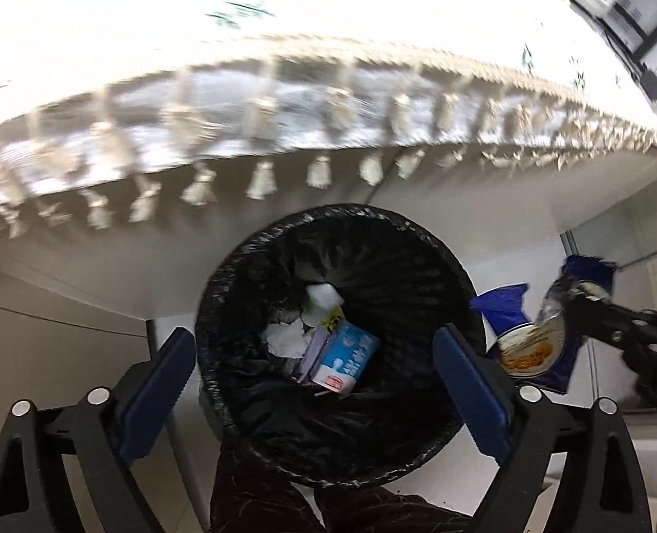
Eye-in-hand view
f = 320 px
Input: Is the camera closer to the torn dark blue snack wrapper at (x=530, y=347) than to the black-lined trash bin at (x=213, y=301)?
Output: yes
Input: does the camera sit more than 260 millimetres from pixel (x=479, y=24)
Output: no
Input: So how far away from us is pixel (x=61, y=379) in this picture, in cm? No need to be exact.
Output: 31 centimetres
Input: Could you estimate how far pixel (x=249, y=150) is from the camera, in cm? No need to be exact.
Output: 13 centimetres
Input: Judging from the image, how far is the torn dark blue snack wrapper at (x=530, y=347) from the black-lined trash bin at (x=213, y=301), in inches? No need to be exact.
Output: 9 inches
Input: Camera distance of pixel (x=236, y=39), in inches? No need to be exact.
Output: 3 inches
